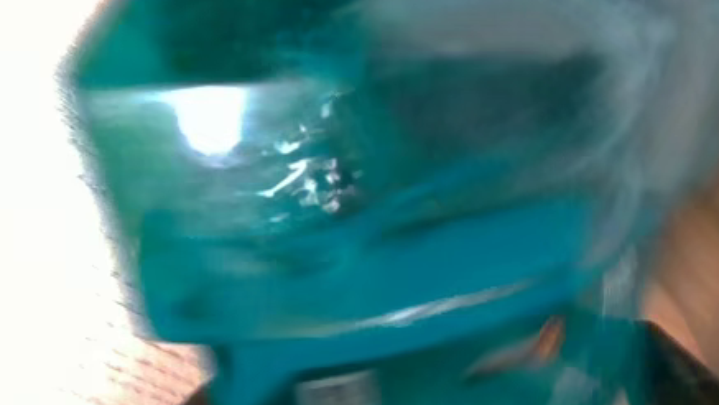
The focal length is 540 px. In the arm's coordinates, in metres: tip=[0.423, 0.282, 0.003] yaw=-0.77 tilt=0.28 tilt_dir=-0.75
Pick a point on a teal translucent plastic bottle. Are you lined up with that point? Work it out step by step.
Teal translucent plastic bottle: pixel (440, 353)
Where the gripper would land: (413, 342)
Offset right in the image ≈ -0.005 m (as if seen from straight overhead; perspective puts the point's pixel right of the landing spot)
Offset up in the image ≈ 0.027 m (as if seen from straight overhead; perspective puts the point's pixel below the landing spot)
Image right, in the arm's axes = (cos(yaw), sin(yaw)) = (cos(-0.77), sin(-0.77)) = (0.718, -0.696)
Image up, in the arm's axes = (-sin(yaw), cos(yaw)) = (0.696, 0.718)
Move = offset right · image right + offset up · image up = -0.005 · (0.718, -0.696) + 0.027 · (0.696, 0.718) = (0.015, 0.023) m
New position = tip + move = (0.423, 0.282) + (0.015, 0.023) = (0.438, 0.305) m
Distance to move = √(0.015² + 0.023²) = 0.027 m
Lined up (within 0.02 m)? 0.027 ≥ 0.02, so no
